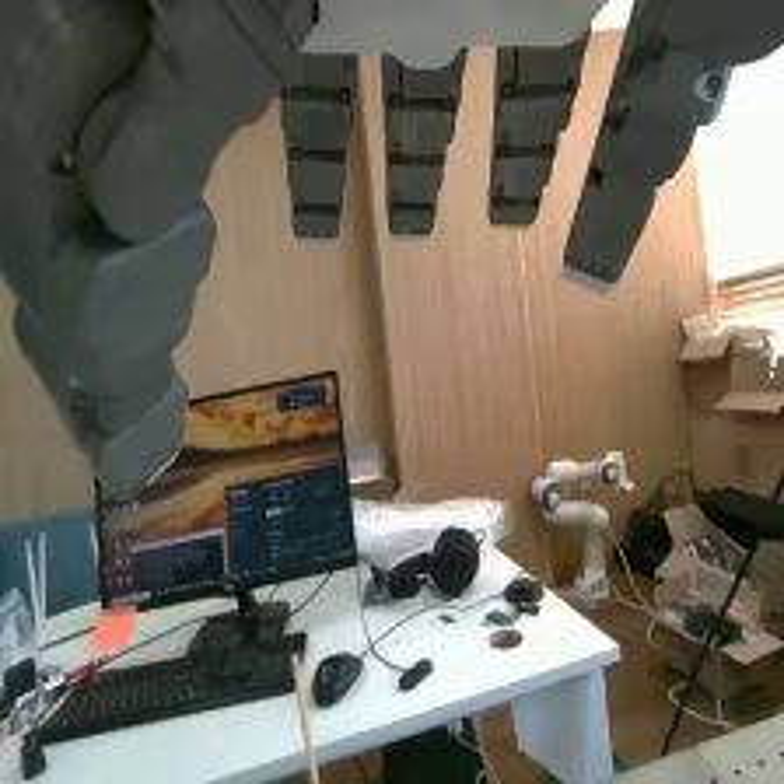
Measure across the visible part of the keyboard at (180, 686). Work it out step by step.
Actual size ≈ 40.2 cm
Edge pixels: (56, 712), (289, 664)
Size in pixels = √((289 − 56)² + (712 − 664)²) = 238 px
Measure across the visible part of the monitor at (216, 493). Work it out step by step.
Actual size ≈ 50.9 cm
Edge pixels: (100, 511), (343, 475)
Size in pixels = √((343 − 100)² + (511 − 475)²) = 246 px
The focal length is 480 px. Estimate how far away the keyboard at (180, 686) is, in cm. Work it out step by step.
Depth = focal length × actual size ÷ size in pixels = 480 × 40.2 ÷ 238 = 81.1 cm
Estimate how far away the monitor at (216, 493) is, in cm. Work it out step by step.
Depth = focal length × actual size ÷ size in pixels = 480 × 50.9 ÷ 246 = 99.3 cm
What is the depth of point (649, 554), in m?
2.671
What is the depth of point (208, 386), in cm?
254.3
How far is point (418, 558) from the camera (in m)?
1.105
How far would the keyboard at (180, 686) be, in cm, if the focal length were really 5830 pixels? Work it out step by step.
Depth = focal length × actual size ÷ size in pixels = 5830 × 40.2 ÷ 238 = 984.7 cm
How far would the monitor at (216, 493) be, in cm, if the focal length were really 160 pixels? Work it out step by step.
Depth = focal length × actual size ÷ size in pixels = 160 × 50.9 ÷ 246 = 33.1 cm
